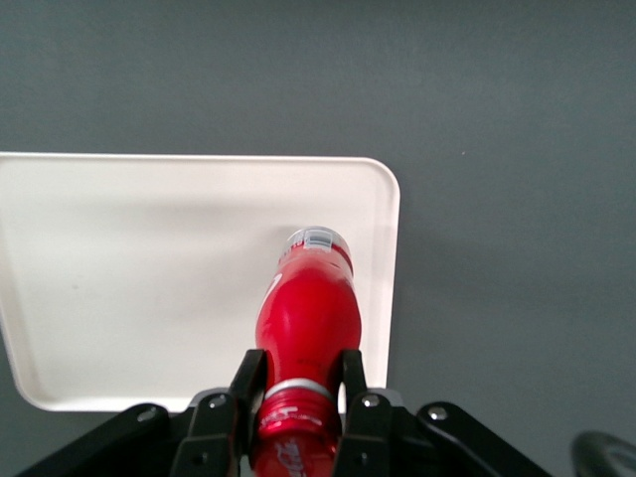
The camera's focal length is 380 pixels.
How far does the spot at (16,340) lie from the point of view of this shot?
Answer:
Looks like 0.383 m.
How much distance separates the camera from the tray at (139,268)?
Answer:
Estimated at 0.367 m.
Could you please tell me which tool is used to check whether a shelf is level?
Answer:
A spirit level
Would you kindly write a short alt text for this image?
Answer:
Gripper holding a red bottle over a white tray
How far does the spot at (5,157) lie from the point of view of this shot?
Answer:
0.335 m or so.
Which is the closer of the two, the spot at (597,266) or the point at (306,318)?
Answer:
The point at (306,318) sits closer.
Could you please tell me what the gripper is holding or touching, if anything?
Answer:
The gripper is holding a red bottle-shaped object.
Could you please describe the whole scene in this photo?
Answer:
A red bottle-shaped object is held between the black fingers of a gripper at the bottom of the view. Its far end extends over a white rectangular tray with rounded corners, which rests on a plain dark grey surface.
